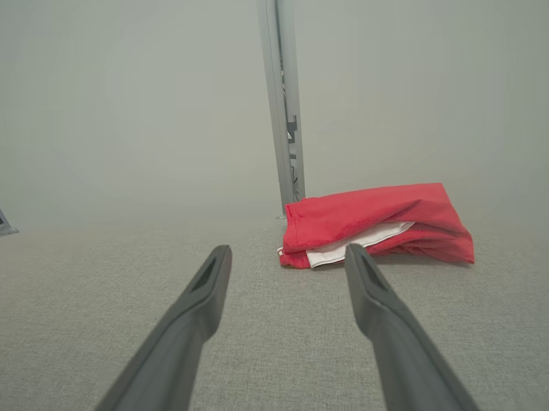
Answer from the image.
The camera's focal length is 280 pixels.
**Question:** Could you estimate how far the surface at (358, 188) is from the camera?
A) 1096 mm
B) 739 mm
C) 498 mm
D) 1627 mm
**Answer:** B

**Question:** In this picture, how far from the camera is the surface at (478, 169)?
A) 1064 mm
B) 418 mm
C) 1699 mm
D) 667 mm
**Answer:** D

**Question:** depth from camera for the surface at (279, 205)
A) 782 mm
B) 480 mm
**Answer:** A

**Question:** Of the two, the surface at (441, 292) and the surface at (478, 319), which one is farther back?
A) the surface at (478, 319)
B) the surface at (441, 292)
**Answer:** B

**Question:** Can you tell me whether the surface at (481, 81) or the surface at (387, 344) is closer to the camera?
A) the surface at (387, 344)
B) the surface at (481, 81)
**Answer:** A

